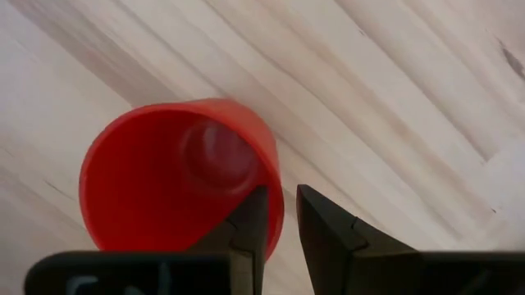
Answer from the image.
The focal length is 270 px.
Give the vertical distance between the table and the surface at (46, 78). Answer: It's 0.0 centimetres up.
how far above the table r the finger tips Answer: The tips are 8.8 centimetres up.
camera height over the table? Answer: The camera is at 19.1 centimetres.
